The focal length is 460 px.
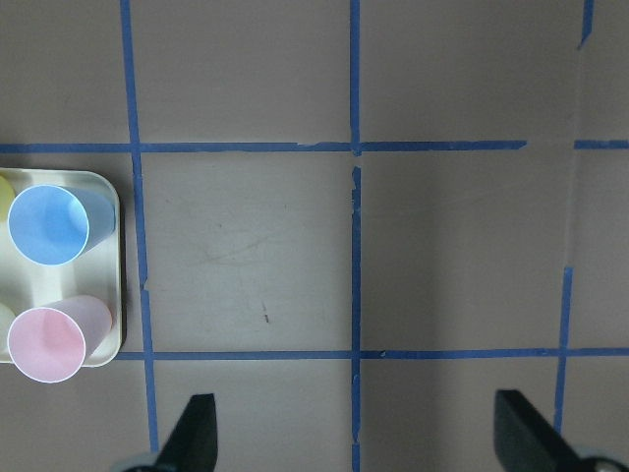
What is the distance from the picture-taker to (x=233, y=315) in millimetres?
491

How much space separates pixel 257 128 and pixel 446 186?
201 millimetres

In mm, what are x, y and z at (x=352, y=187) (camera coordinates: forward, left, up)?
(467, -36, 52)

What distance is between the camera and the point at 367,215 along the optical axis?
18.65 inches

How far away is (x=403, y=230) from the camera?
1.569ft

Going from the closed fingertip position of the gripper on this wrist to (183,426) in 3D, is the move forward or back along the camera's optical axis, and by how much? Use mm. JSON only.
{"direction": "back", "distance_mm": 37}

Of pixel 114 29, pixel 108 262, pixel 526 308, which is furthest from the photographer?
pixel 526 308

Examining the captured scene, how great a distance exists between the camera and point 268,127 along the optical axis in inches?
17.77

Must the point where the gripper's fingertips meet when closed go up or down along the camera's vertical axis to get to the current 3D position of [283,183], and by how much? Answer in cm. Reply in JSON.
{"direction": "up", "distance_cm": 11.3}

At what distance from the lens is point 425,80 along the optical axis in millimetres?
447

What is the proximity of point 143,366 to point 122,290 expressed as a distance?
0.089m

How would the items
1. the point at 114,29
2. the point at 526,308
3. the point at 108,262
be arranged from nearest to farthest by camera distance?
the point at 114,29 < the point at 108,262 < the point at 526,308

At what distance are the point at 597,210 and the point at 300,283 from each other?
32.3 centimetres

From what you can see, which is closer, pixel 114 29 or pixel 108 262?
pixel 114 29

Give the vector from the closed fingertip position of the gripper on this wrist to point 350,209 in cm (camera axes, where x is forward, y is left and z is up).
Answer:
(31.2, -2.2, 8.6)

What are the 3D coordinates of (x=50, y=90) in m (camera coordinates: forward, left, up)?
(0.437, 0.257, 0.141)

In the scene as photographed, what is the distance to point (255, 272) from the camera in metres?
0.482

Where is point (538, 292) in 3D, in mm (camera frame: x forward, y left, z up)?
(498, -241, -60)

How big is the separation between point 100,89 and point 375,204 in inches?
11.48

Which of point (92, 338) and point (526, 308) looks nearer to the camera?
point (92, 338)

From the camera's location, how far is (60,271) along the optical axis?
1.549 feet

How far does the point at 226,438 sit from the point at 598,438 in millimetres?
438

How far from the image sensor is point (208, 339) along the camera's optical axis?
495 mm

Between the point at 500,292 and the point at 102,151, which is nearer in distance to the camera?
the point at 102,151

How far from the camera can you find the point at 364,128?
0.455 meters

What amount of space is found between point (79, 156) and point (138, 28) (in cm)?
13.7

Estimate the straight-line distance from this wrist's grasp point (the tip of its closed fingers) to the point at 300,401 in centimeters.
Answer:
38.0
